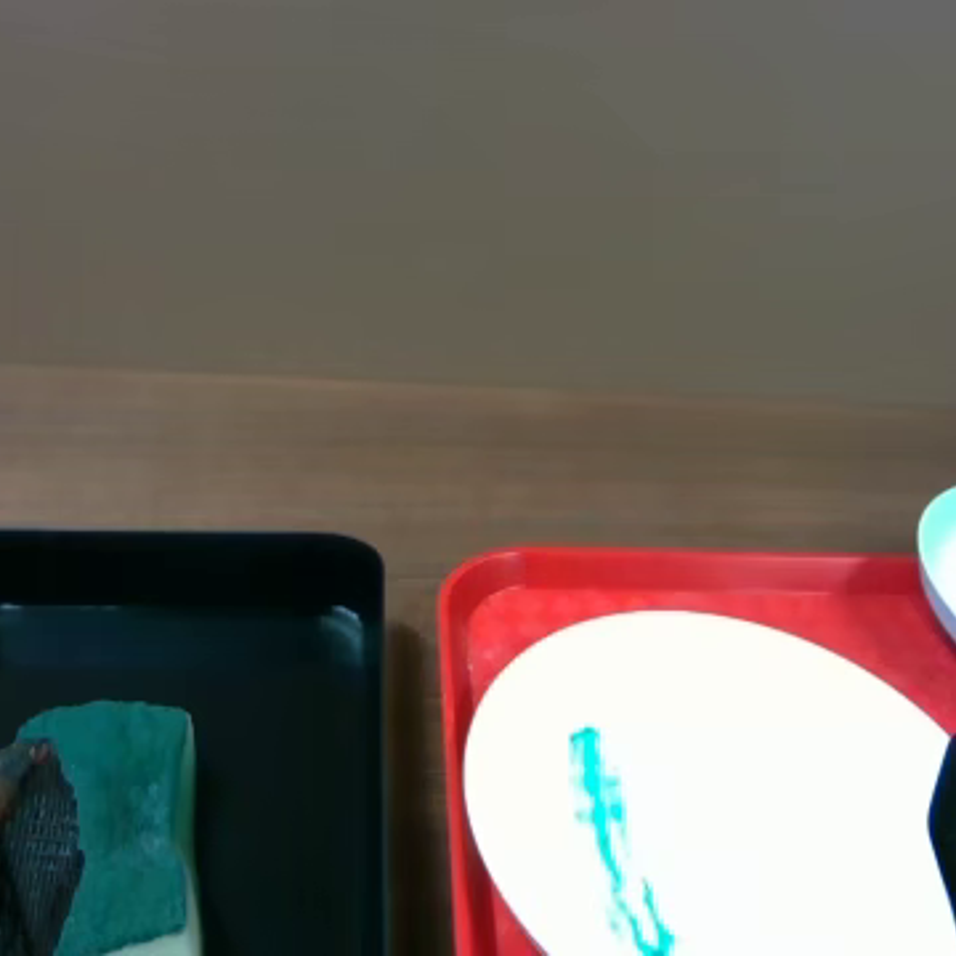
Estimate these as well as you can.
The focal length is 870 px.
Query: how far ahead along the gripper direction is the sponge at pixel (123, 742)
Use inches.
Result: about 5.3 inches
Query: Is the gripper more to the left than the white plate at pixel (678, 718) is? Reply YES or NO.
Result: YES
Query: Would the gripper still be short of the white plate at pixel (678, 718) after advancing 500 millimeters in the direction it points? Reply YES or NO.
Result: NO
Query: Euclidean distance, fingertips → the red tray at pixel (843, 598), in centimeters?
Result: about 37.2 centimeters
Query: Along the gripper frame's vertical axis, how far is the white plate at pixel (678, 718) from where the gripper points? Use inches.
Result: down by 6.4 inches
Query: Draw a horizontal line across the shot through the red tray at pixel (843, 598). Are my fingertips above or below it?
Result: below
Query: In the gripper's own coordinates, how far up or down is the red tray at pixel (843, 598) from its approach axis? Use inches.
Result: down by 6.6 inches
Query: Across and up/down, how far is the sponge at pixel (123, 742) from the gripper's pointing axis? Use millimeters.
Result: left by 120 millimeters and down by 121 millimeters
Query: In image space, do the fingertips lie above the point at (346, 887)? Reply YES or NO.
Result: YES
